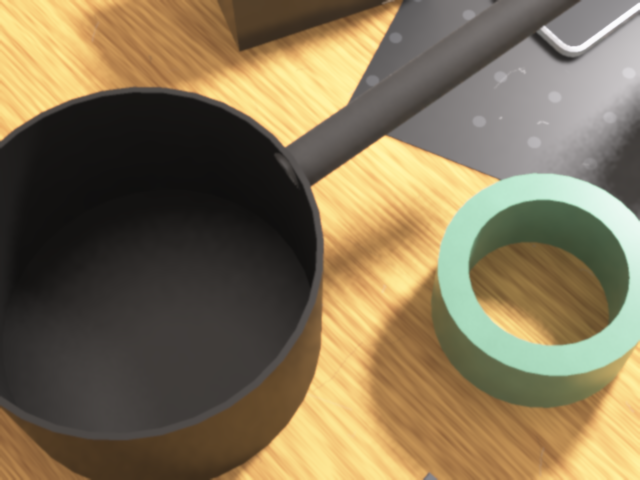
Camera distance of the pot at [185, 262]? I need it in centimeters. 60 cm.
how far between the spot at pixel [613, 280] and the spot at pixel [464, 214]
I need it in centimeters. 8 cm.
From the viewpoint of this shot, is the spot at pixel [163, 396] under 100 cm away? Answer yes or no. Yes.
